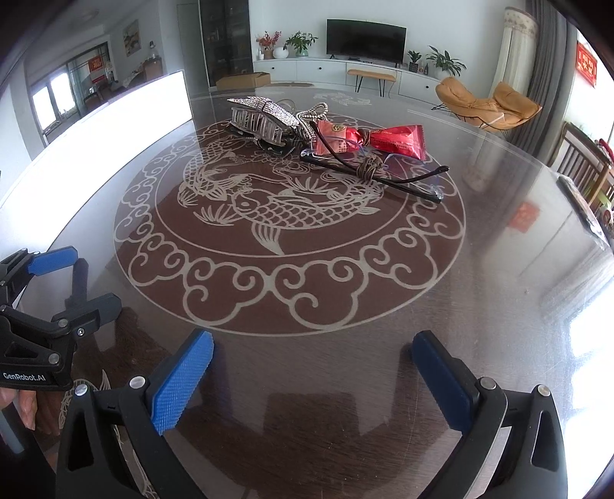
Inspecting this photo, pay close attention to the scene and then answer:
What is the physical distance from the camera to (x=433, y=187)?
0.647 ft

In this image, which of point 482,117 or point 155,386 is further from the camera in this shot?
point 482,117

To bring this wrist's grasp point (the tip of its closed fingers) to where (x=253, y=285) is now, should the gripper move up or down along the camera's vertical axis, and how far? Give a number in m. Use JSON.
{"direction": "up", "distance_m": 0.024}

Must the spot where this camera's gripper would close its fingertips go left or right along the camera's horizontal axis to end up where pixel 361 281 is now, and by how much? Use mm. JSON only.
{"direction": "right", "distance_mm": 29}

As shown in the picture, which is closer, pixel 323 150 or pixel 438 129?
pixel 323 150

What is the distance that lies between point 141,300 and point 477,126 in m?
1.966

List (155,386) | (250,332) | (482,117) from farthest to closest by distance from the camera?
(482,117) → (250,332) → (155,386)

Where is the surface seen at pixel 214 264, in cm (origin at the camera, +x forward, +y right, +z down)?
(14.4, -6.2, 0.0)

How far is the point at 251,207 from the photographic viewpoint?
0.176 meters

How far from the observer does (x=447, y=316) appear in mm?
122

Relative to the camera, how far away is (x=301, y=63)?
2006mm

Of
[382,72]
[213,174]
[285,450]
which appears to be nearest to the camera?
[285,450]

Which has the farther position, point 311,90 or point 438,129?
point 311,90

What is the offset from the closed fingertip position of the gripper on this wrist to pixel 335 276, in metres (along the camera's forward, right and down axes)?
(0.009, 0.014, -0.029)

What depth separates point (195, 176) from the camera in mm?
207

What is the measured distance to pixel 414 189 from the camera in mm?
193

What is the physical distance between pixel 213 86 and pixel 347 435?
387.1cm

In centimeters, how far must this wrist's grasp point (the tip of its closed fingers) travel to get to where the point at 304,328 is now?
1.0

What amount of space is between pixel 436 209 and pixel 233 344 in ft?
0.602

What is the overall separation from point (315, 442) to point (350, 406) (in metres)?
0.024

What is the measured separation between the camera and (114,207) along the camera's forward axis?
0.618ft

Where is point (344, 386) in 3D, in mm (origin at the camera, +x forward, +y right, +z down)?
(102, 16, 59)

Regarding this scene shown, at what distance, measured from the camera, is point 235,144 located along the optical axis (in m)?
0.246

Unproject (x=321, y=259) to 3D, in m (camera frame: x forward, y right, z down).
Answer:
(0.146, 0.006, -0.003)

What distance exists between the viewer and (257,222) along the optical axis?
0.166 m

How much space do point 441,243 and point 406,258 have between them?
36 mm

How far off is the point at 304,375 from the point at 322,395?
0.013 meters
